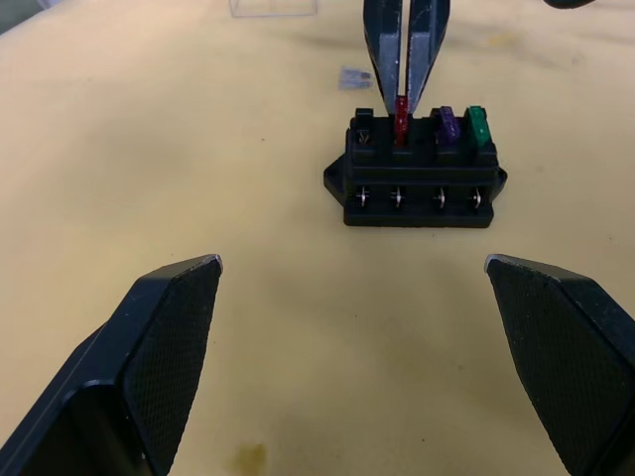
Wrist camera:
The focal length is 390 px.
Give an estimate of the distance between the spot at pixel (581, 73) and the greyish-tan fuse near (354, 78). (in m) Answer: About 0.128 metres
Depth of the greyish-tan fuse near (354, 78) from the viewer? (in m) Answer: About 0.225 metres
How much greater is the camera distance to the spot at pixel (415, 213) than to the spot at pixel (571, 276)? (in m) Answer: About 0.083 metres
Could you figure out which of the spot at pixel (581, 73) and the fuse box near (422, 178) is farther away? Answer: The spot at pixel (581, 73)
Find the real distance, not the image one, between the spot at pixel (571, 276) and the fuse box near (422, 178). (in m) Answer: About 0.084 metres
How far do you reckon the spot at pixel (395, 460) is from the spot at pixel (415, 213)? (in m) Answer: About 0.090 metres
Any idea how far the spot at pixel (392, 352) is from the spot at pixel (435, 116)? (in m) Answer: About 0.095 metres
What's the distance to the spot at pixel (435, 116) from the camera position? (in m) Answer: About 0.157 metres
